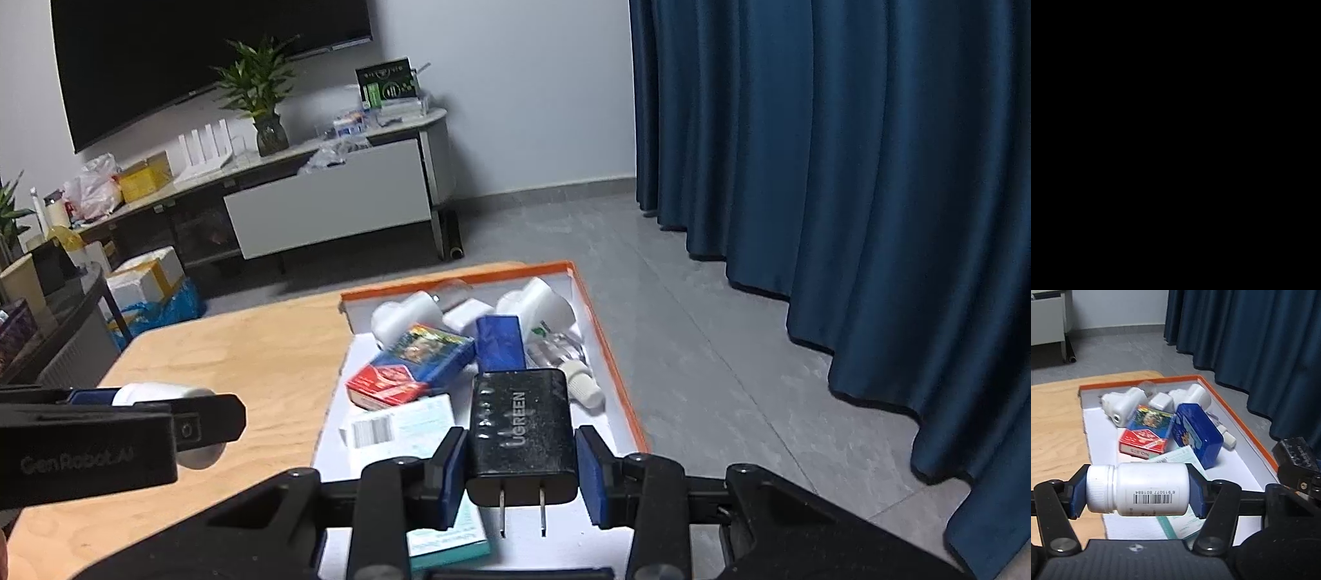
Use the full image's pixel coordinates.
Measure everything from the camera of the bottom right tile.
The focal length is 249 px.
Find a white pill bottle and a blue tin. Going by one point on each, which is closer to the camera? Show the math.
White pill bottle: pixel (1139, 494), depth ≈ 12.0 cm
Blue tin: pixel (1198, 434), depth ≈ 32.2 cm
Comparison: 12.0 < 32.2
Closer: white pill bottle
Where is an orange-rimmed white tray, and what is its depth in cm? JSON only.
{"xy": [1237, 468], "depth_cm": 33.9}
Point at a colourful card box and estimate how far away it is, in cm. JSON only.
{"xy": [1151, 420], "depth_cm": 34.7}
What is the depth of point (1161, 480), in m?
0.122
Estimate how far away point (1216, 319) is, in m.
1.246
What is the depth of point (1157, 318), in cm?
185.3
